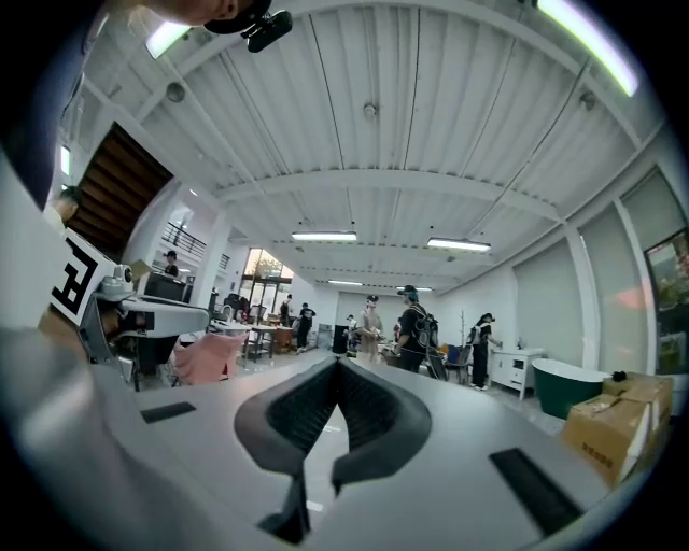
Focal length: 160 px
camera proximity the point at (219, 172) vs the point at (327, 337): point at (219, 172)
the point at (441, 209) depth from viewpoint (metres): 2.13
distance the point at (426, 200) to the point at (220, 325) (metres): 3.84
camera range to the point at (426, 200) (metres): 2.05
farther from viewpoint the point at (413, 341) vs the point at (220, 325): point at (220, 325)
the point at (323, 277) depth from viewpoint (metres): 5.15
